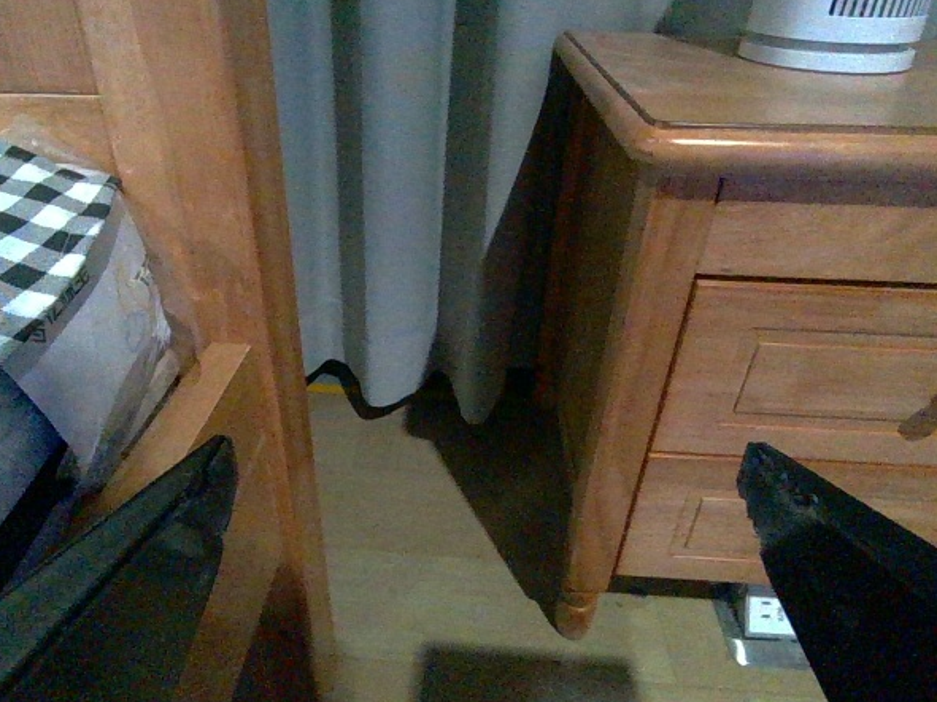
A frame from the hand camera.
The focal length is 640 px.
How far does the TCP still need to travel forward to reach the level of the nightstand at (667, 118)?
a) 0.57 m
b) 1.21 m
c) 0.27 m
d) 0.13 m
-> c
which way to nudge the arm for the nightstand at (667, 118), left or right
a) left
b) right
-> b
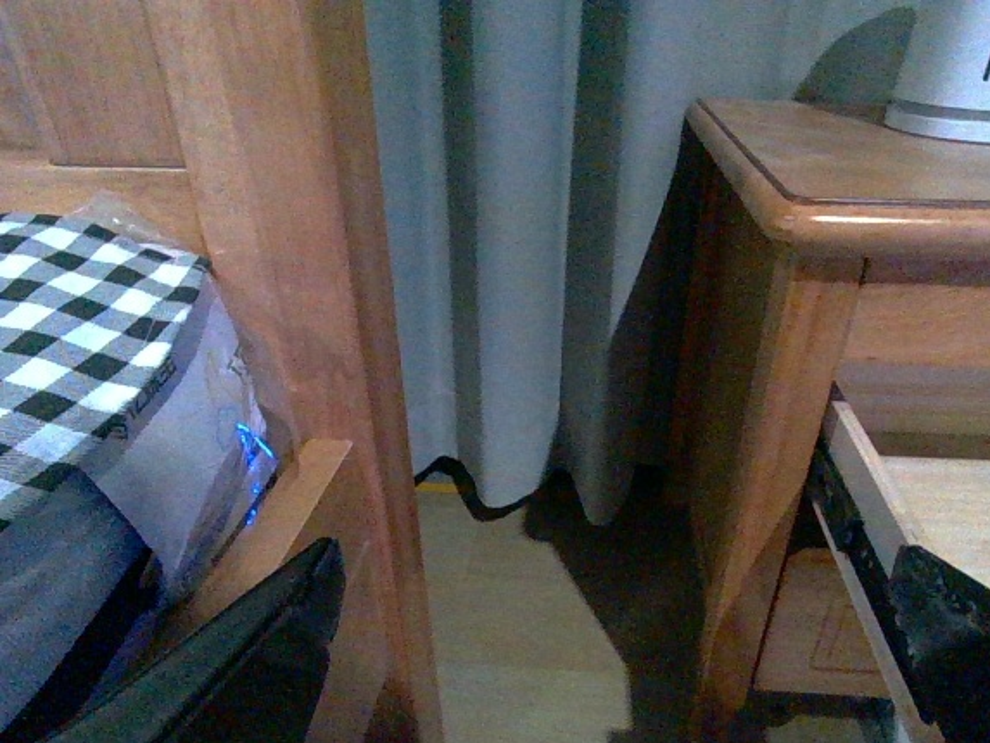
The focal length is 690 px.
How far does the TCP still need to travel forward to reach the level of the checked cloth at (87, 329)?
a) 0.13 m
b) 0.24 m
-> a
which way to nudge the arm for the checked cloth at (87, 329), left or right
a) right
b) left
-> b
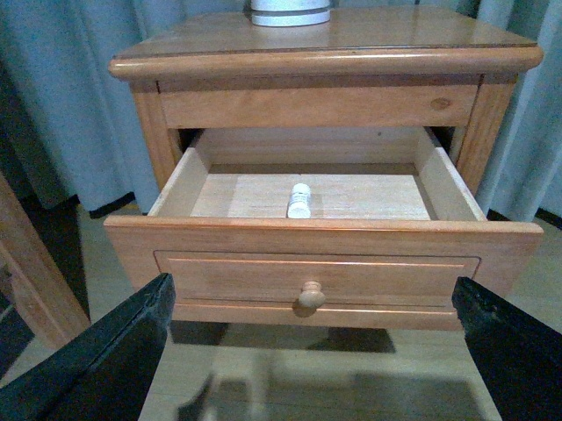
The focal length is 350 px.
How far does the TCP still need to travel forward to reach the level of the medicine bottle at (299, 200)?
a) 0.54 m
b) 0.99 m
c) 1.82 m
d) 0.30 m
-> d
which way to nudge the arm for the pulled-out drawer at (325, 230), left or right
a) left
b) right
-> b
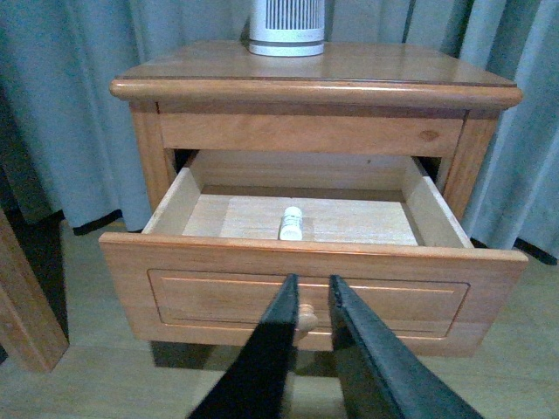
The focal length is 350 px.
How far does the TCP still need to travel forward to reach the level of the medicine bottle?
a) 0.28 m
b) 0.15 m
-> a
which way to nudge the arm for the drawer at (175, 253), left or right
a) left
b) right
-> a
